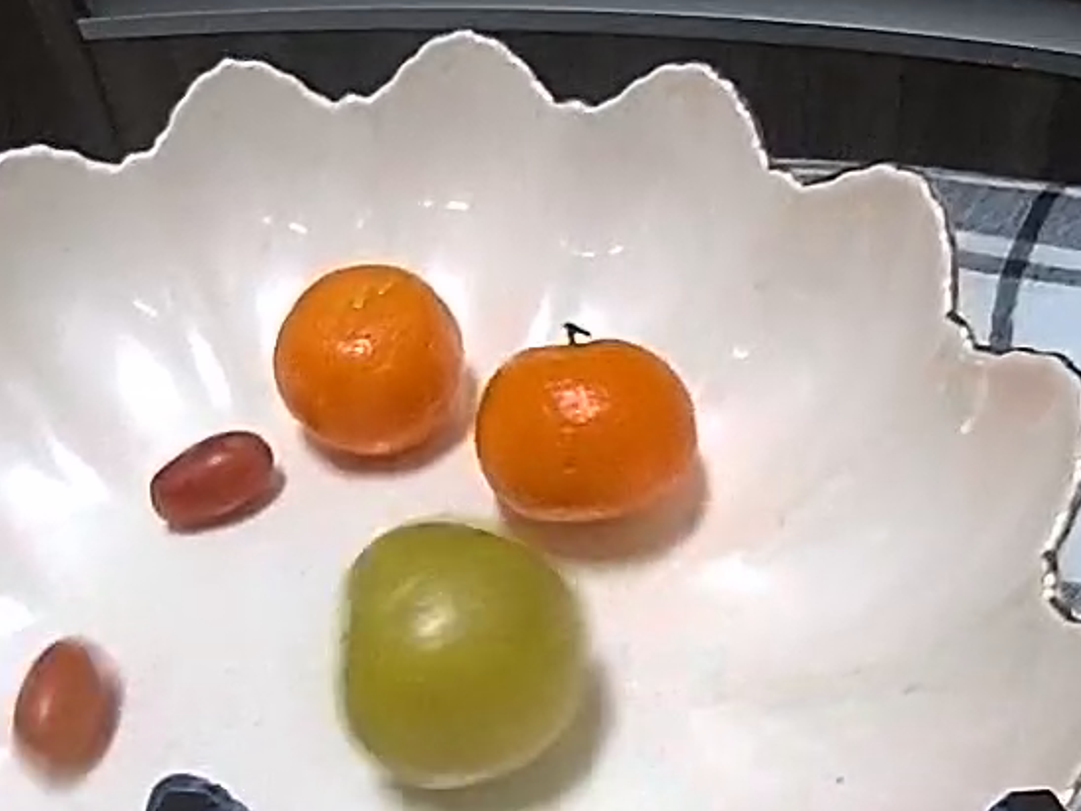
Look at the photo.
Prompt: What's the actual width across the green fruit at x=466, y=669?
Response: 42 mm

